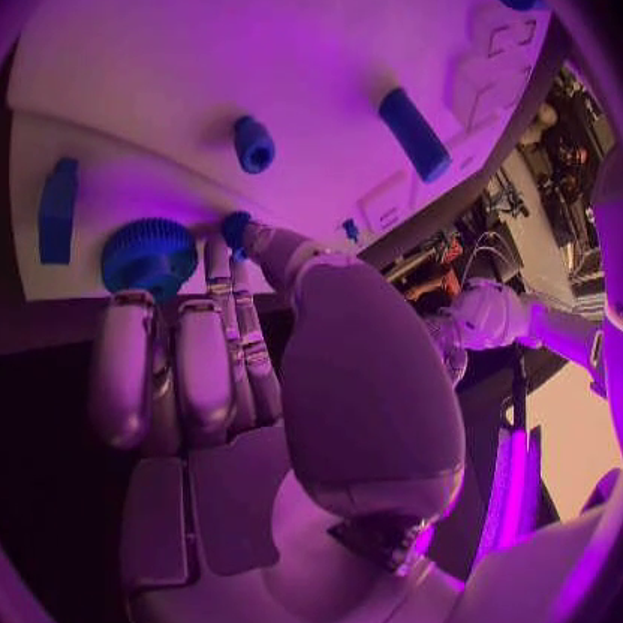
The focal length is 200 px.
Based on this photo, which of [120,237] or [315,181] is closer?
[120,237]

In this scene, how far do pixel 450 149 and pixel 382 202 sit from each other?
0.086m

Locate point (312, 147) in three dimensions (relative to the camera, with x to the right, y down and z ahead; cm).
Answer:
(0.2, -6.5, 8.8)

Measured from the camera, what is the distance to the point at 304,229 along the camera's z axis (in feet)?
0.559

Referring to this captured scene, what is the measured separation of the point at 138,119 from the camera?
0.034m

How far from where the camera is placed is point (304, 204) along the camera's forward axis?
134 millimetres

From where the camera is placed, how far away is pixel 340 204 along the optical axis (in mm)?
163

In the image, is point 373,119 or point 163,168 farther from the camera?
point 373,119

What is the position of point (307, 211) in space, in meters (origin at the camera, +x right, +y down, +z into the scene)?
(-0.002, -0.060, 0.146)

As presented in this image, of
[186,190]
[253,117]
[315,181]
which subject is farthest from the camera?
[315,181]

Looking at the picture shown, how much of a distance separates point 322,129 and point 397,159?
88mm

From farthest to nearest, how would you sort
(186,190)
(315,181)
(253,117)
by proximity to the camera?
(315,181) > (186,190) > (253,117)

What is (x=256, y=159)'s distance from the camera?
2.39 inches

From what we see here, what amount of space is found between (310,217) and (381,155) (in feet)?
0.220

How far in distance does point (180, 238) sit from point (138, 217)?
0.025 m

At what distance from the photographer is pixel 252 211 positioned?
11.7 cm

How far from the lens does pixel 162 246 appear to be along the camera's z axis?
8.5 centimetres

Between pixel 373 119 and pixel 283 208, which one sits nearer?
pixel 373 119

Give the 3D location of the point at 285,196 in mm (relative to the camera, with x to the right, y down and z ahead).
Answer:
(-15, -56, 114)

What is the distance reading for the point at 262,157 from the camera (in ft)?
0.200

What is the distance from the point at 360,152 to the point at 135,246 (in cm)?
13.3

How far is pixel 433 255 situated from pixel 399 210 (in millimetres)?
1496

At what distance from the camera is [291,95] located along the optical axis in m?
0.058
